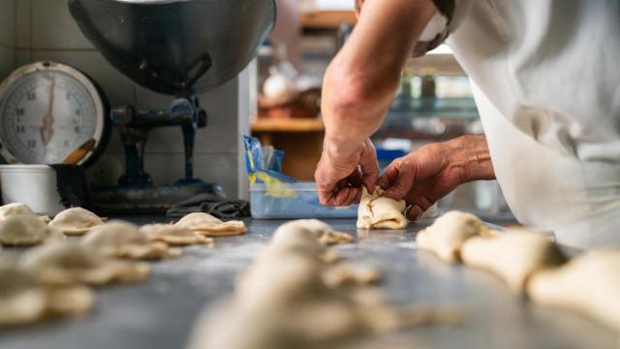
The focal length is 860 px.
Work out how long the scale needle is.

~0.13 metres.

